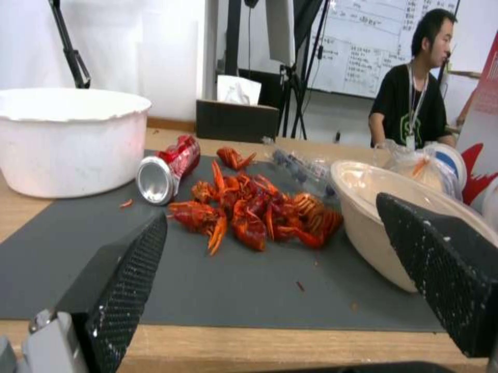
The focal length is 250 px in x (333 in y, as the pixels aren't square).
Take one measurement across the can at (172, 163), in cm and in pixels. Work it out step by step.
True size: about 13.0 cm
Edge pixels: (141, 194), (196, 140)
Size in the image = sqrt((196 - 141)^2 + (194 - 140)^2) = 77 px
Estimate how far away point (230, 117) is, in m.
0.696
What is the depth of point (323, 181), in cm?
46.9
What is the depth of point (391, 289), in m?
0.280
